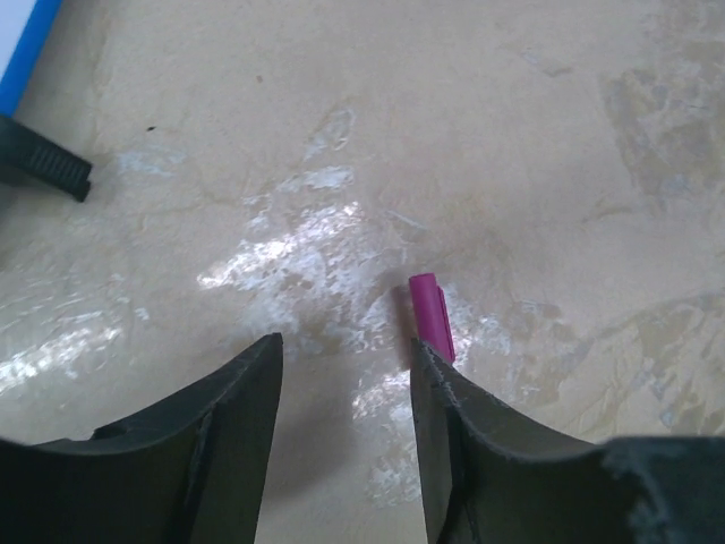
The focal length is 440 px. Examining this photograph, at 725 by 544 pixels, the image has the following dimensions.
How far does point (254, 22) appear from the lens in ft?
0.615

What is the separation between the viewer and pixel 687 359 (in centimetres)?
23.9

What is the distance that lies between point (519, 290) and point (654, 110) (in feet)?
0.471

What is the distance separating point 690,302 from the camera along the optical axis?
0.245m

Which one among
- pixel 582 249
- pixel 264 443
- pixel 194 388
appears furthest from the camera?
pixel 582 249

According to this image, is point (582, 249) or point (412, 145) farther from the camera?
point (582, 249)

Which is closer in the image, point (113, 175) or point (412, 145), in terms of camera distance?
point (113, 175)

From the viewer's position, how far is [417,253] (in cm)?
19.8

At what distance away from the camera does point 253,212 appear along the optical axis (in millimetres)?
179

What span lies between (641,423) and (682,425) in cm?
2.8

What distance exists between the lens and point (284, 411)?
0.572 ft

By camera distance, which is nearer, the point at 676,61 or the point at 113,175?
the point at 113,175

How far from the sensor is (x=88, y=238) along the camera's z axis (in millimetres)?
160

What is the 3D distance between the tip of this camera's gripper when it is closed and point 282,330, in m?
0.040

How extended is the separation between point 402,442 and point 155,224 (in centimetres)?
13.3

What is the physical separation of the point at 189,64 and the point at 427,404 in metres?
0.162

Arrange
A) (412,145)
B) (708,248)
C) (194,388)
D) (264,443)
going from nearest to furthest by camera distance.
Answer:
(194,388) < (264,443) < (412,145) < (708,248)

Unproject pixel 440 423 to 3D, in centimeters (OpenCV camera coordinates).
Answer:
(1.4, 3.0, 8.8)

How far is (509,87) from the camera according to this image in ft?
0.732

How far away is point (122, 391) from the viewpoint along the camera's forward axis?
6.23 inches

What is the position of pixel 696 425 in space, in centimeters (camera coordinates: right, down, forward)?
(17.7, 8.1, 23.6)

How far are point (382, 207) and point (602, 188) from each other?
0.412ft

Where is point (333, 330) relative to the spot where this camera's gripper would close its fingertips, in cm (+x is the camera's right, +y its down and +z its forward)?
(-0.7, -0.2, 3.5)

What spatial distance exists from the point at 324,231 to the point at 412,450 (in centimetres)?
10.0

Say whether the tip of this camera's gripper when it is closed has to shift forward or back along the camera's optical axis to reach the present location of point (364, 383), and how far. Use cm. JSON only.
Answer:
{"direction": "forward", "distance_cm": 3.7}

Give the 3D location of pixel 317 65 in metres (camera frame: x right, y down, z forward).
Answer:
(-0.023, -0.093, 0.194)

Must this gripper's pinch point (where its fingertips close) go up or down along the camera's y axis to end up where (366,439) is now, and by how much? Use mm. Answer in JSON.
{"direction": "down", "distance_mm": 43}
